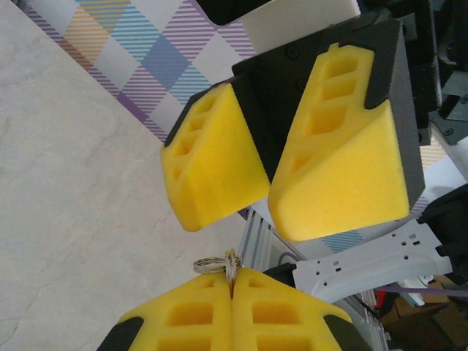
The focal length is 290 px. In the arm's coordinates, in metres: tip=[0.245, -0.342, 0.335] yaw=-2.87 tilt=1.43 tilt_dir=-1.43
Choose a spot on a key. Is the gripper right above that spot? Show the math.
Key: at (232, 266)
Going straight down, the gripper lands at: (232, 285)
Gap right in the picture ≈ -0.008 m
Gap up in the picture ≈ -0.001 m
Picture right, in the arm's axes = (cos(yaw), sin(yaw)) = (cos(-2.87), sin(-2.87)) = (-0.963, -0.268)
Picture up, in the arm's axes = (-sin(yaw), cos(yaw)) = (0.268, -0.963)
Move = gap right × picture right + gap up × picture up = -0.008 × (-0.963, -0.268) + (-0.001) × (0.268, -0.963) = (0.007, 0.003) m
Target = tip + move = (0.245, -0.342) + (0.007, 0.003) = (0.252, -0.339) m
Length of the move = √(0.007² + 0.003²) = 0.008 m
Lined up (within 0.02 m)? 0.008 < 0.02, so yes
